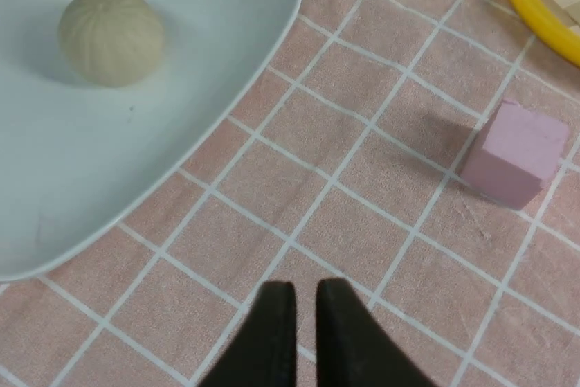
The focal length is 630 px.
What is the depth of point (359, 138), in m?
0.337
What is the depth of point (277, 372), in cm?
8.3
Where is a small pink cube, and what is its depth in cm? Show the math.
Position in the image: (511, 163)
Endpoints: (495, 198), (537, 112)
Apparent size = sqrt((537 - 495)^2 + (198 - 112)^2) = 96 px
True size: about 4.7 cm
Depth = focal length * true size / apparent size = 630 * 4.7 / 96 = 30.8 cm
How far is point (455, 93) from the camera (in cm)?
35.4
